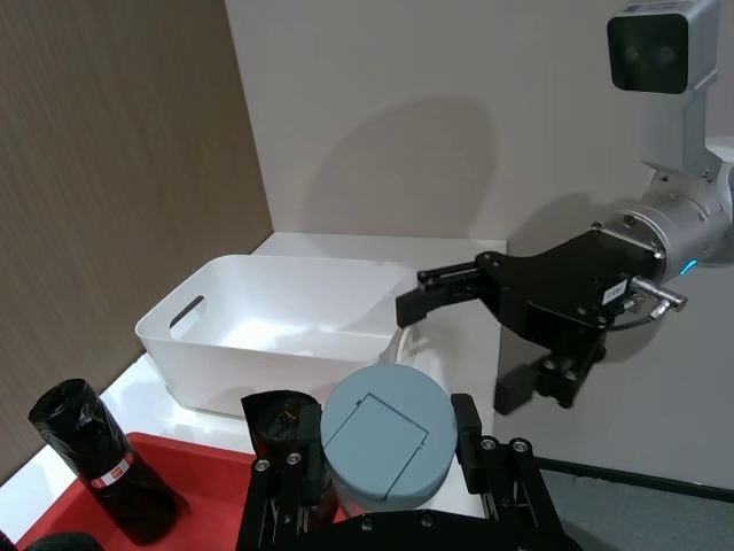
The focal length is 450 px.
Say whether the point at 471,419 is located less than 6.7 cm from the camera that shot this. No.
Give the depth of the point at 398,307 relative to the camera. 25.8 cm.
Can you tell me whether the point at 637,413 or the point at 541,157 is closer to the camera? The point at 541,157.
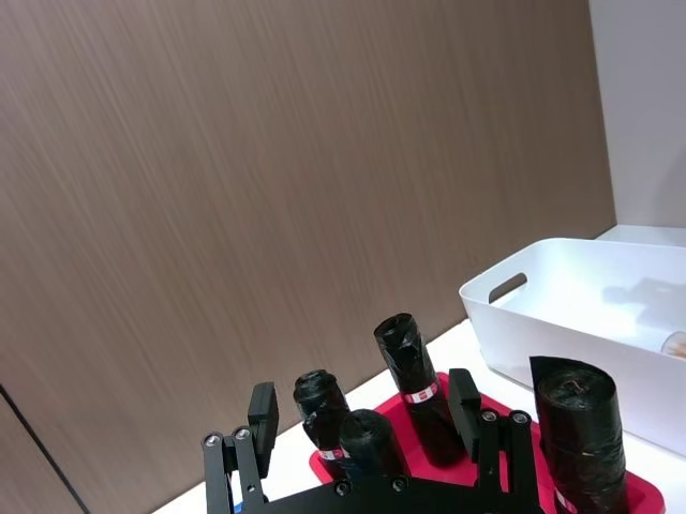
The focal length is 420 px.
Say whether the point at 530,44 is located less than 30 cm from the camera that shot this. No.
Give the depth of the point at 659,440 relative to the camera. 37.7 cm.
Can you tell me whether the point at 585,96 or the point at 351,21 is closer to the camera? The point at 351,21.
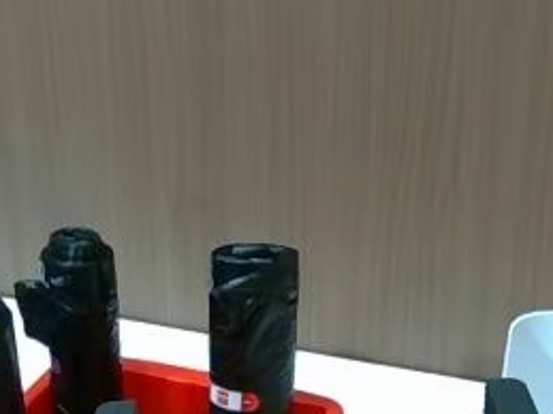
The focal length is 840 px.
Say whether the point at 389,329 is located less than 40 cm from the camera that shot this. No.
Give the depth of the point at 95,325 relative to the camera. 45.7 cm.
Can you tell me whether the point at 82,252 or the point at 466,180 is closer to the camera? The point at 82,252.
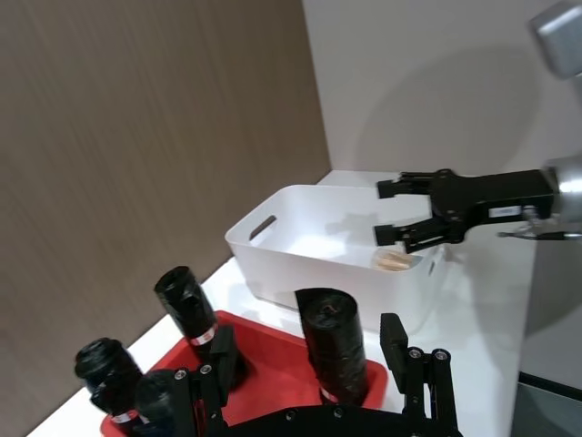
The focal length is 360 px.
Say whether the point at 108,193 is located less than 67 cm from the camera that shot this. Yes.
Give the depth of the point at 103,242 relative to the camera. 49.8 cm.
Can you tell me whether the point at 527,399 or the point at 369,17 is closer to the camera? The point at 369,17.
